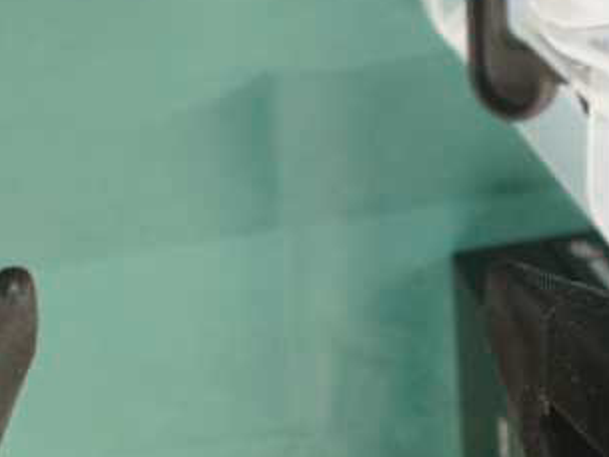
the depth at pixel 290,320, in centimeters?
42.8 cm.
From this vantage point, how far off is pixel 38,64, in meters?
0.375 m.
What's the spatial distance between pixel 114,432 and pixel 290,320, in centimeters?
7.2 cm.
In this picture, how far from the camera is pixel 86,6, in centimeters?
37.0 cm.
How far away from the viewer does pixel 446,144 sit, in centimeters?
41.2 cm.
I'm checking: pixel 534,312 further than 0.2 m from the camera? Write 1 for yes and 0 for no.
0
